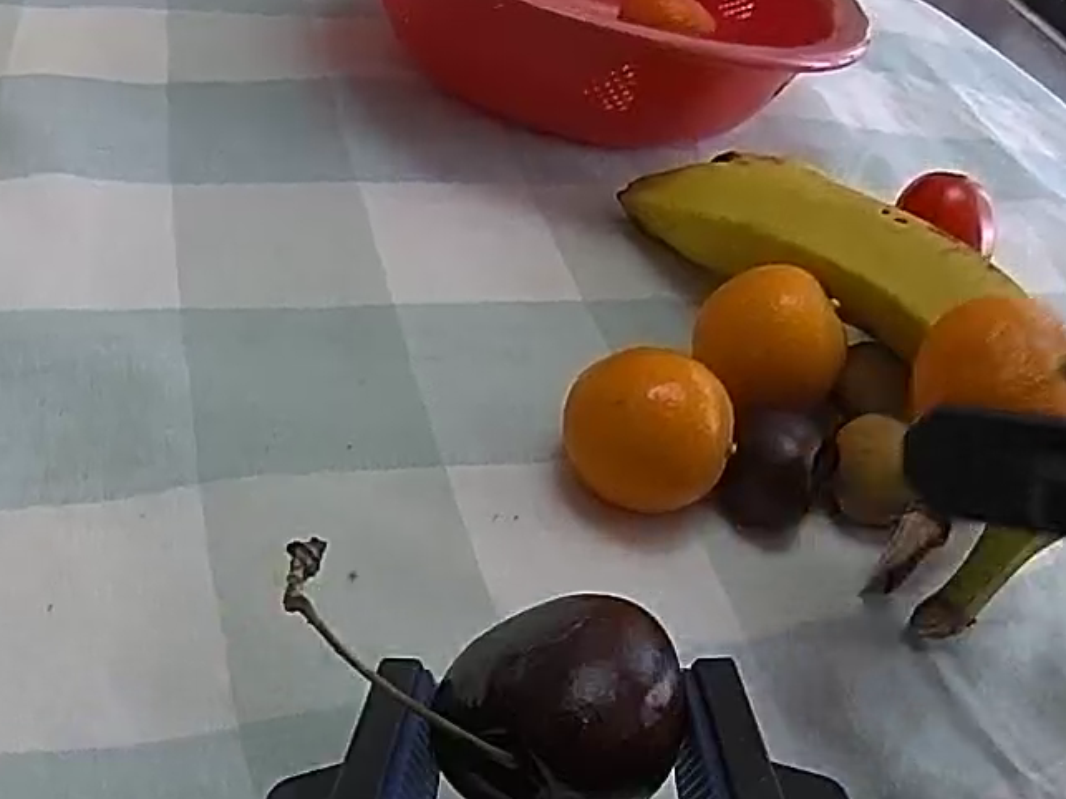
**Question:** Which horizontal direction in the frame leads the red perforated bowl at (516, 47) to the red tomato at (959, 204)?
[A] left
[B] right
**Answer:** B

**Question:** How should the orange at (645, 428) be displaced, using the camera's left/right, up/down and forward/back directions, so that it sits where the red tomato at (959, 204) is?
[A] 98 millimeters to the left, 65 millimeters down, 54 millimeters forward
[B] 98 millimeters to the left, 65 millimeters up, 54 millimeters forward
[C] 98 millimeters to the right, 65 millimeters up, 54 millimeters forward
[D] 98 millimeters to the right, 65 millimeters down, 54 millimeters forward
**Answer:** C

**Question:** Based on the photo, is the orange at (645, 428) too wide to grip with fingers that open to 23 millimeters?
[A] No
[B] Yes
**Answer:** B

**Question:** To head to the red perforated bowl at (516, 47), should the red tomato at (959, 204) move down or up in the image?
[A] up
[B] down
**Answer:** A

